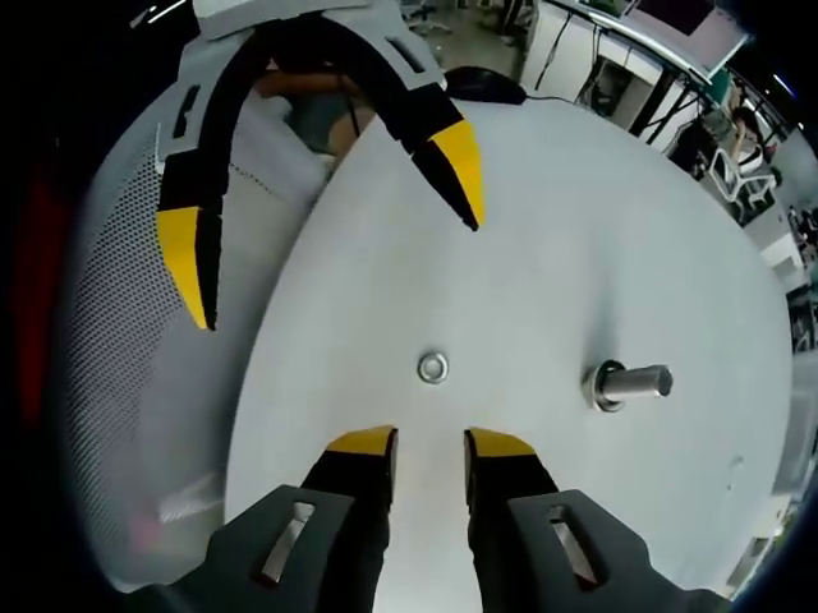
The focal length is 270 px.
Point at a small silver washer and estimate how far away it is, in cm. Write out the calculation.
Location: (432, 364)
Edge pixels: (432, 351), (432, 383)
Apparent size = 383 - 351 = 32 px
True size ≈ 2.0 cm
Depth = focal length * true size / apparent size = 270 * 2.0 / 32 = 16.9 cm
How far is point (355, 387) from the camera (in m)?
0.162
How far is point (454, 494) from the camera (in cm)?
14.1
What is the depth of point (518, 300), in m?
0.176
